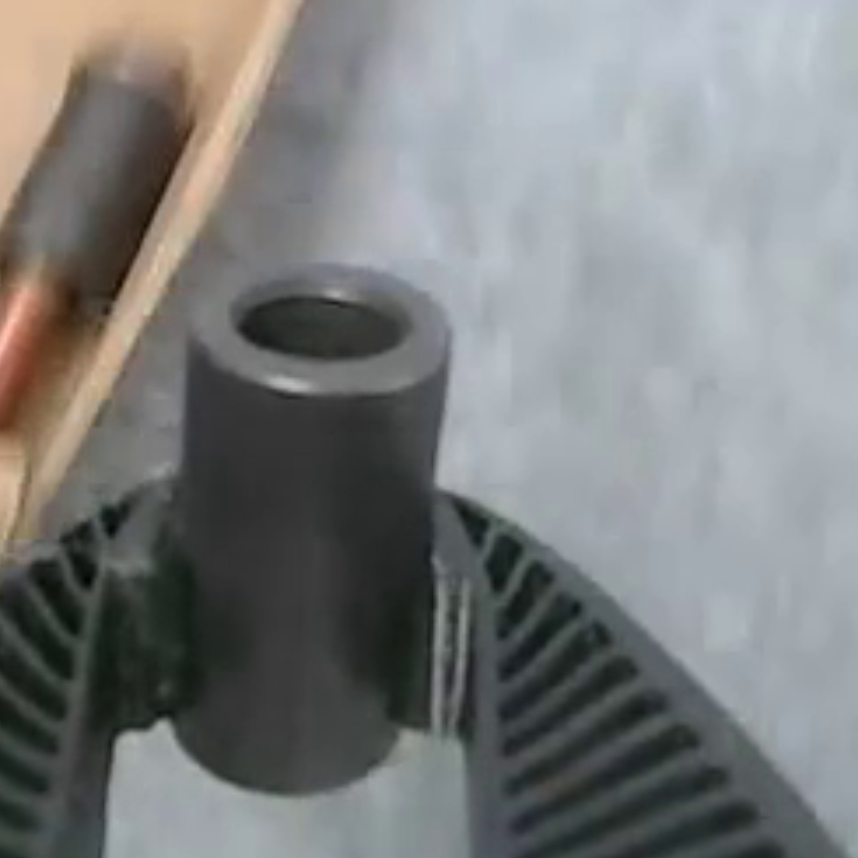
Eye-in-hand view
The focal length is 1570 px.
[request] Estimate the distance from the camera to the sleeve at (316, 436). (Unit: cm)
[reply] Roughly 10.6 centimetres
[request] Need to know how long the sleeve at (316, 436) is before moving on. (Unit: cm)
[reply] Roughly 4.1 centimetres
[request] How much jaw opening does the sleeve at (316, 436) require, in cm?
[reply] Roughly 1.9 centimetres
